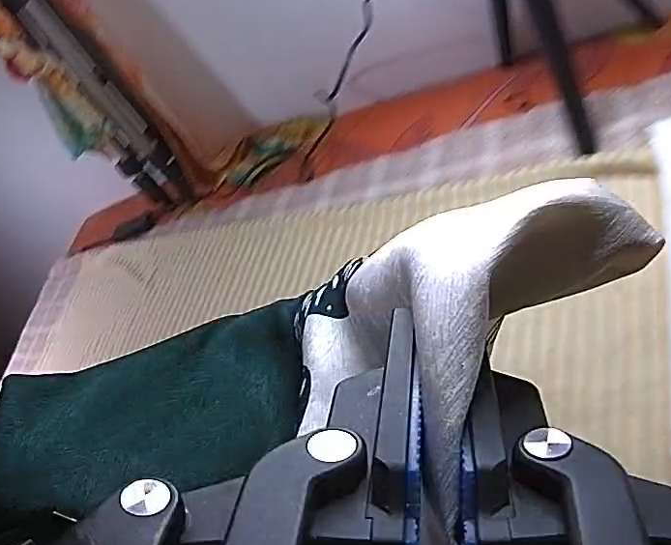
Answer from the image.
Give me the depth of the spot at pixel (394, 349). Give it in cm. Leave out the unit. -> 10.8
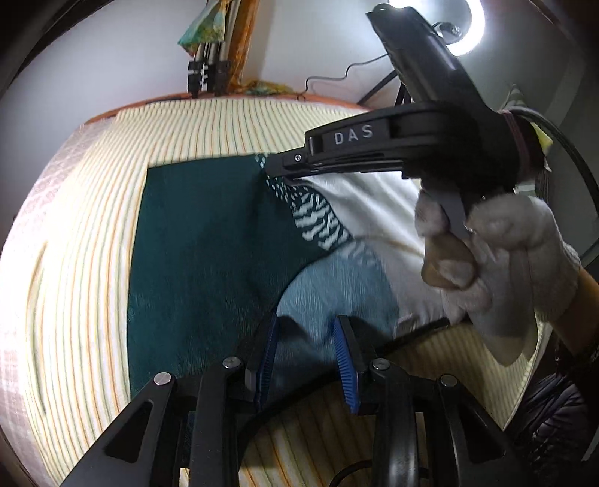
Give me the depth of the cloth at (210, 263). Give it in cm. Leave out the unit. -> 13.9
